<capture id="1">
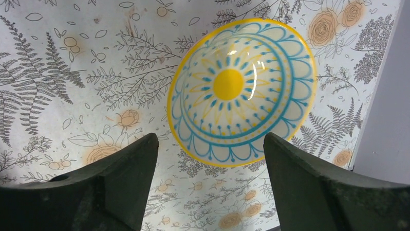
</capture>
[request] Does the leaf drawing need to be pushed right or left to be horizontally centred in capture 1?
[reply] Left
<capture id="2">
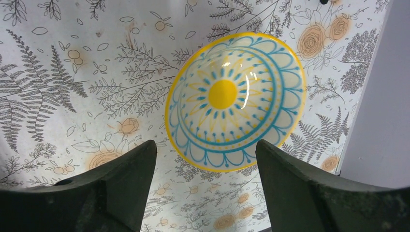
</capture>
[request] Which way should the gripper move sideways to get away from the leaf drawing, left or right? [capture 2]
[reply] Left
